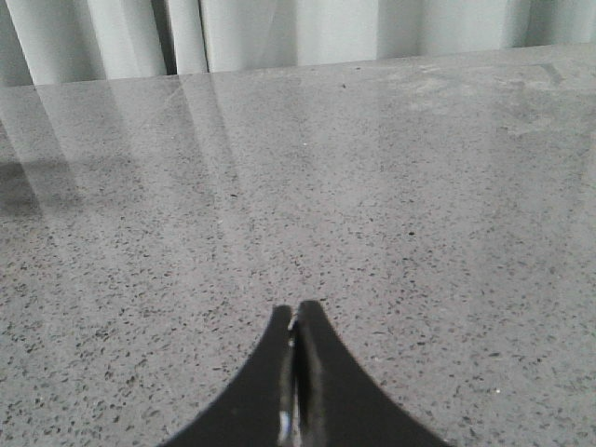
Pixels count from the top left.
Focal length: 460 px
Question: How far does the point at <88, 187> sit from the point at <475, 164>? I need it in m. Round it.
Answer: Approximately 0.29 m.

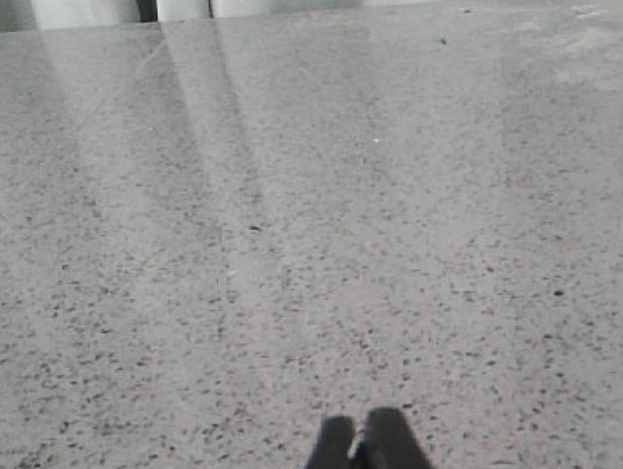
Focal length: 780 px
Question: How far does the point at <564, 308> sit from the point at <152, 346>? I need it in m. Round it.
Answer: Approximately 0.13 m.

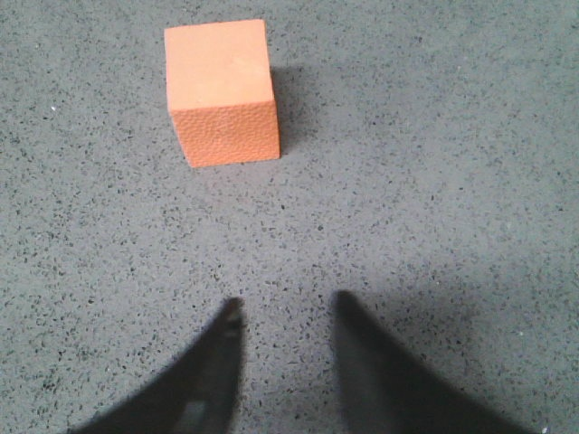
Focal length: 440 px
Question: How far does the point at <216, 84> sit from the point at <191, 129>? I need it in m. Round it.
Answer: Approximately 0.03 m.

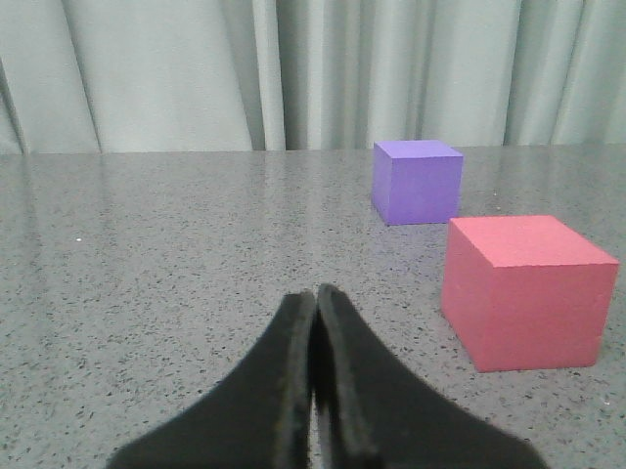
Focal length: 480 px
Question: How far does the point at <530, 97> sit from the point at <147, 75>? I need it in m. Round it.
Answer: Approximately 0.51 m.

